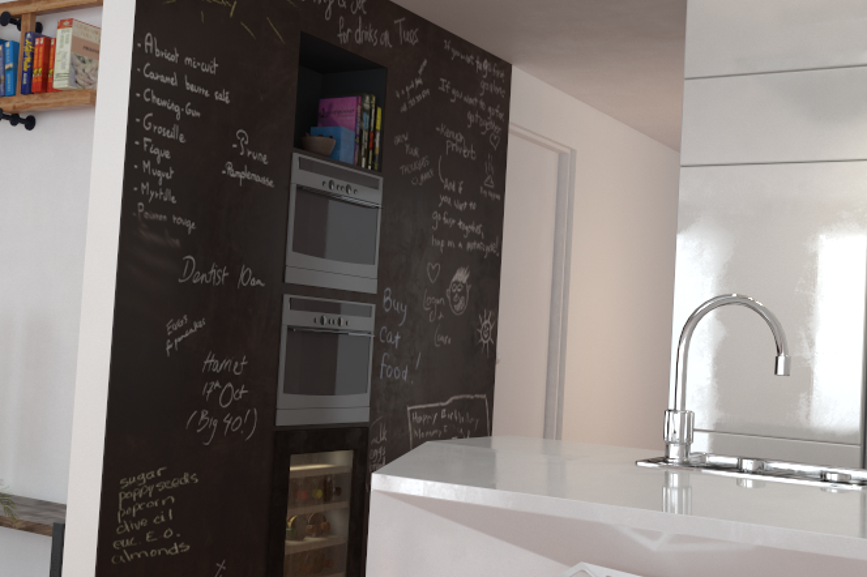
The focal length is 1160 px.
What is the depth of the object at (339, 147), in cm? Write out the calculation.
Endpoints: (309, 134), (355, 134)
Real span ≈ 17.8 cm
Span in pixels = 355 - 309 = 46 px
Depth = focal length · real span / span in pixels = 1160 · 17.8 / 46 = 448.9 cm
